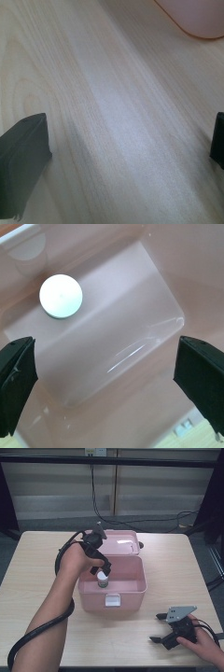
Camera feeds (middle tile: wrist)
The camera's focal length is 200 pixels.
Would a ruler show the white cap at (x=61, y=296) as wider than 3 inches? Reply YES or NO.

NO

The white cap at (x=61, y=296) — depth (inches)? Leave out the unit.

7.4

